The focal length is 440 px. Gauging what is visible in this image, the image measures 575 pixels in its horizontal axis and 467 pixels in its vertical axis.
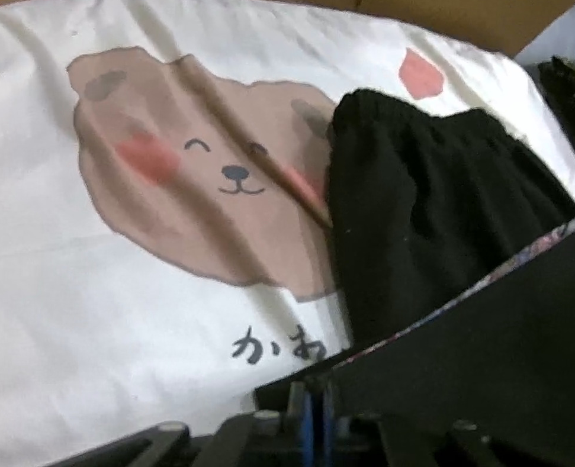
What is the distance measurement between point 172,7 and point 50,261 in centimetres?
23.2

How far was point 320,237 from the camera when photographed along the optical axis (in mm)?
239

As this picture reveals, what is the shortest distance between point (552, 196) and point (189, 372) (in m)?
0.283

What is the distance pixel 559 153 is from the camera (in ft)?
1.288

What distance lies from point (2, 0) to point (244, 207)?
1.032 feet

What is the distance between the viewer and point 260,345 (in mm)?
193

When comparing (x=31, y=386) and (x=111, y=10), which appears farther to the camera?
(x=111, y=10)

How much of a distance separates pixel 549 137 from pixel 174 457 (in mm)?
470

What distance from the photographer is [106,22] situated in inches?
10.76

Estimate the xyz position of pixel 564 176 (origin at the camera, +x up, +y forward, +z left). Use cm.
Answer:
(6.6, 37.4, -27.8)

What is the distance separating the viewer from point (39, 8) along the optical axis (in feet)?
0.865

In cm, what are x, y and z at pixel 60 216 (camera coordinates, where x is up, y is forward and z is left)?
(1.1, 19.2, 11.1)

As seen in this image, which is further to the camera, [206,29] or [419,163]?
[206,29]

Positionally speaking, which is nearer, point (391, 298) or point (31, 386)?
point (31, 386)

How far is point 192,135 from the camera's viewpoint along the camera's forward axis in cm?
24.2

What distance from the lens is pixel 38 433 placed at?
13.9 cm

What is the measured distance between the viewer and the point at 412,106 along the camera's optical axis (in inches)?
10.81
